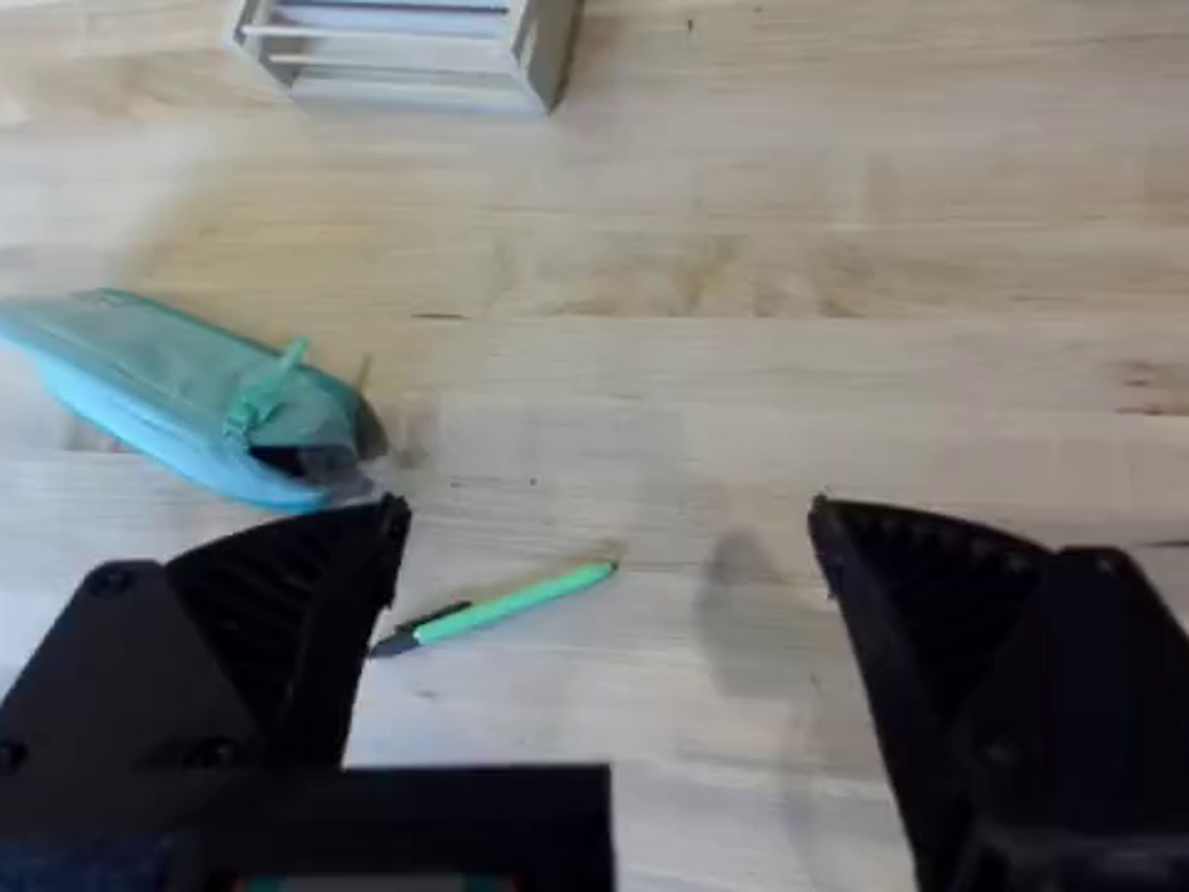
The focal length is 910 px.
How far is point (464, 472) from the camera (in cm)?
50.6
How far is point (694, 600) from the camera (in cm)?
46.0
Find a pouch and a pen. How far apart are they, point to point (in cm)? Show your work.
Pouch: pixel (219, 405), depth ≈ 45.5 cm
Pen: pixel (459, 618), depth ≈ 48.6 cm
Offset across the image ≈ 16.2 cm
Depth offset = 48.6 − 45.5 = 3.1 cm
Distance = √(offset across the image² + depth offset²) = √(16.2² + 3.1²) = 16.5 cm
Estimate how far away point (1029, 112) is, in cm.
45.4
